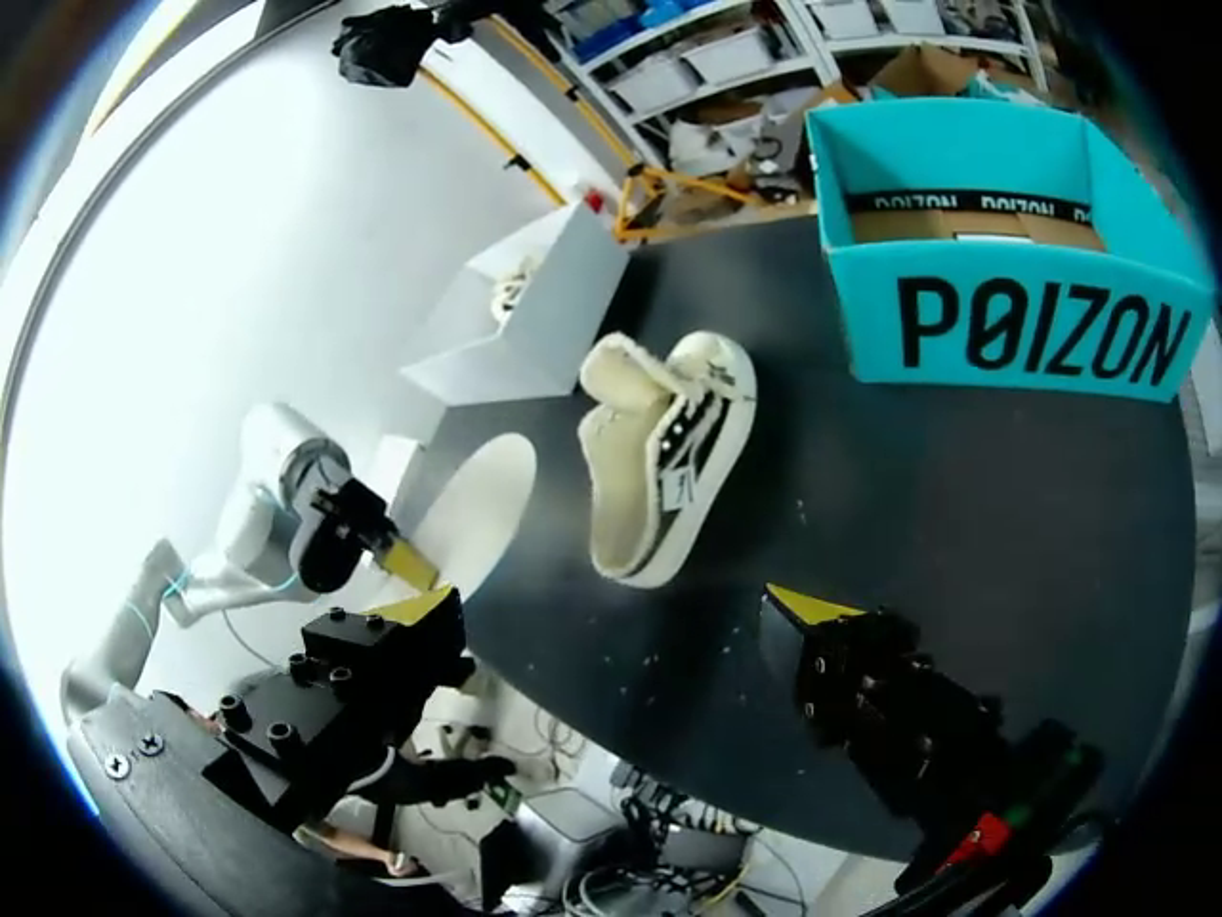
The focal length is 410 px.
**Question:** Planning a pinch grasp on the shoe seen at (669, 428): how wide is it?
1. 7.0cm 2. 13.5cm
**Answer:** 2. 13.5cm

